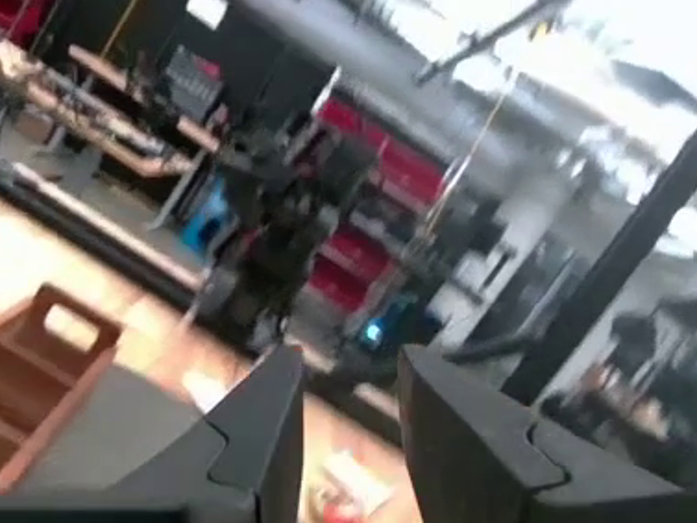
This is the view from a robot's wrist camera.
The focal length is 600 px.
The scene depth at the spot at [607, 71] is 440 centimetres.
The distance between the camera and the spot at [287, 47] comes out to 456 centimetres.
Between the spot at [287, 47] and the spot at [145, 451], the distance is 450 centimetres.
Along the viewing axis, the spot at [387, 248] lies beyond the spot at [598, 267] by 355 centimetres.
